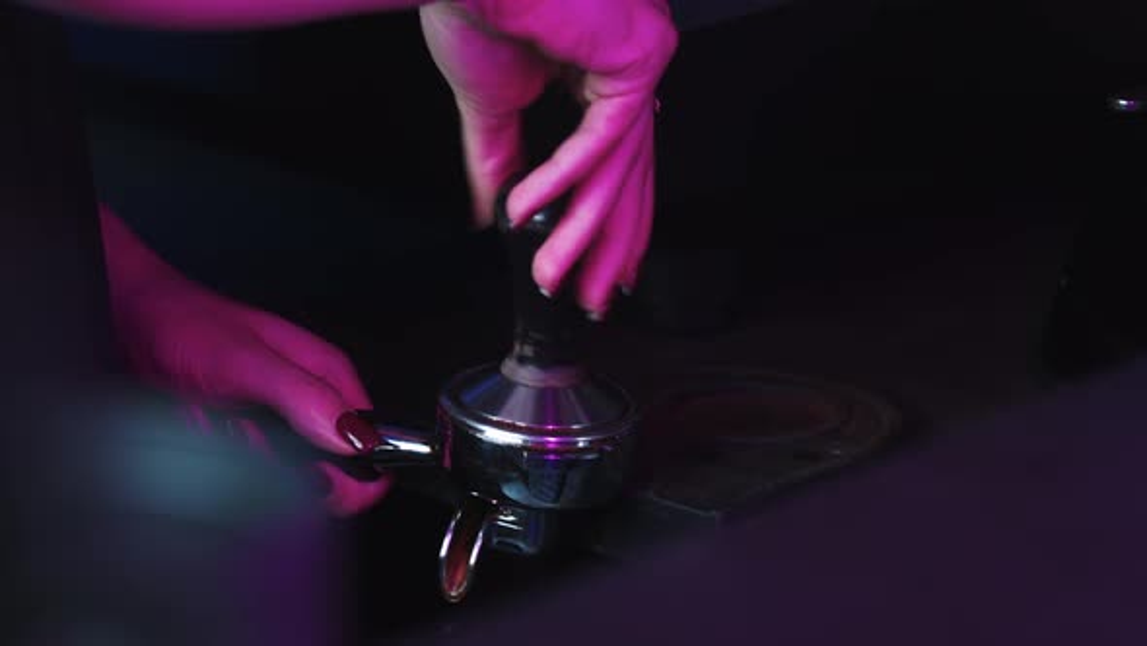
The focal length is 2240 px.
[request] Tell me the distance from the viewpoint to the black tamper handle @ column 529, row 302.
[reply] Its depth is about 755 millimeters.
